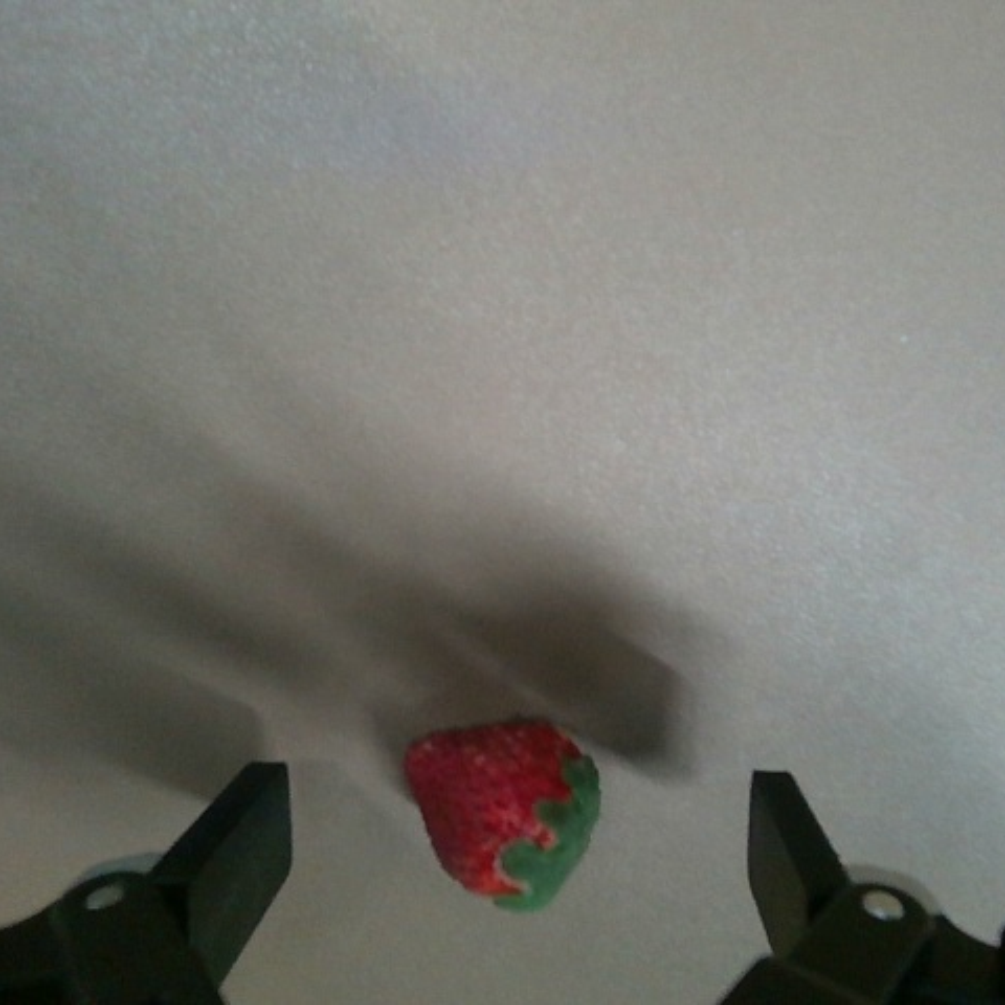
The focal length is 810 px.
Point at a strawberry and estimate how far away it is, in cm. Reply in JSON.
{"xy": [507, 790], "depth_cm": 13.0}
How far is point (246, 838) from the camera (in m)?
0.13
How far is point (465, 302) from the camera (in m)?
0.13
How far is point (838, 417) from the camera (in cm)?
14.8
